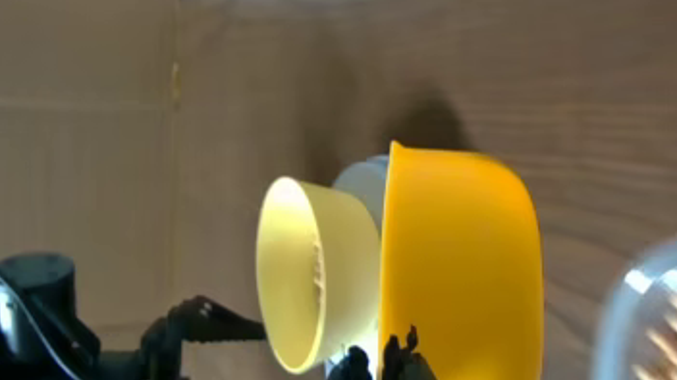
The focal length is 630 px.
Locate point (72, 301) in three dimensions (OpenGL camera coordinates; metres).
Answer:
(-0.193, -0.081, -0.463)

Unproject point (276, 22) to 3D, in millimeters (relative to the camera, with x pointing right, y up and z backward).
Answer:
(-64, 176, -656)

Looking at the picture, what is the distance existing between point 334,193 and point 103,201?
81.0 centimetres

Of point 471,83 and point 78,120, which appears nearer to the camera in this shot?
point 471,83

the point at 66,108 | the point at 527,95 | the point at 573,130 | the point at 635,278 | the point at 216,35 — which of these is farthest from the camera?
the point at 66,108

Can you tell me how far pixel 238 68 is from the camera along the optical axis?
0.778 metres

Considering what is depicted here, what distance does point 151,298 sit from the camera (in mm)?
1152

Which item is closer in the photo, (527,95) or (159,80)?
(527,95)

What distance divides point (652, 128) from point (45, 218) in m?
1.015

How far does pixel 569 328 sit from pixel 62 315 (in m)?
0.345

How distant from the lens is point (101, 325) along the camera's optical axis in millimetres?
1121

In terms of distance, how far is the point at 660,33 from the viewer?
0.247 m

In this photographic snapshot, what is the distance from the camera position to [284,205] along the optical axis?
0.423 m

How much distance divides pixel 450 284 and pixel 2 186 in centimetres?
106.7

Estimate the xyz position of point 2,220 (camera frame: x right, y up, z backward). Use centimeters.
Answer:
(-54.1, -5.0, -102.8)

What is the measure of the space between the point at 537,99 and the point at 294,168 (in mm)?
331

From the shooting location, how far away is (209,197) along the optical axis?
0.904 metres

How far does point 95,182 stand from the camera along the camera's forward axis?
1.082 metres

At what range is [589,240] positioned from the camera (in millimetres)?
280

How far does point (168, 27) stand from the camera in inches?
43.50

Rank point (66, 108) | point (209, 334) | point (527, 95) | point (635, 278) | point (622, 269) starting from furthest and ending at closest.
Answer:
point (66, 108) → point (209, 334) → point (527, 95) → point (622, 269) → point (635, 278)

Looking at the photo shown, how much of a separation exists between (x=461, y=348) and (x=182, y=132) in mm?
1007

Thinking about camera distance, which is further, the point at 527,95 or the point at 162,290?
the point at 162,290
